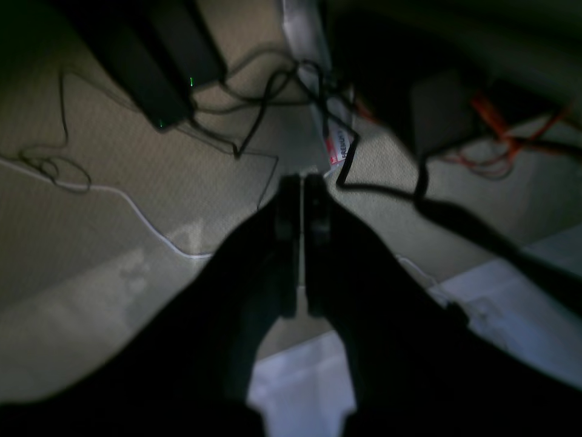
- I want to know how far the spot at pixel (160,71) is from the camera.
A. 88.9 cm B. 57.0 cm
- B
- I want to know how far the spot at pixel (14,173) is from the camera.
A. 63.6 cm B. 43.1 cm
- A
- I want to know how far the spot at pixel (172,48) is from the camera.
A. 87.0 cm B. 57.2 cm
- B
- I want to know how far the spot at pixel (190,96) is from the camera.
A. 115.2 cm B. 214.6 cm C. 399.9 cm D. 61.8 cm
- D
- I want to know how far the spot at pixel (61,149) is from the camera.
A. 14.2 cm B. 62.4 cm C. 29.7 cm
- B
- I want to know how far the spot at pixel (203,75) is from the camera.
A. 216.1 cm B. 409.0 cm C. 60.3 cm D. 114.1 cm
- C
